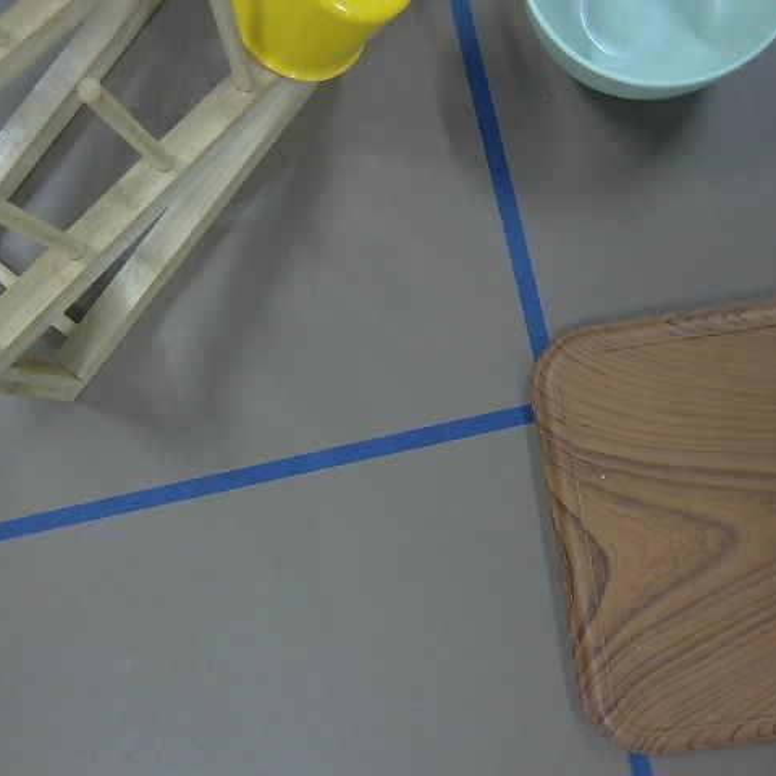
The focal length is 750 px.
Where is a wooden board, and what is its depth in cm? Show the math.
Location: (741, 518)
Edge pixels: (712, 309), (773, 739)
Size in the image = sqrt((773 - 712)^2 + (739 - 309)^2) = 434 px
True size: about 21.7 cm
Depth = focal length * true size / size in the image = 750 * 21.7 / 434 = 37.5 cm
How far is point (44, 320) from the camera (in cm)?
33.2
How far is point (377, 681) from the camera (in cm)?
39.5
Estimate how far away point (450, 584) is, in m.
0.395
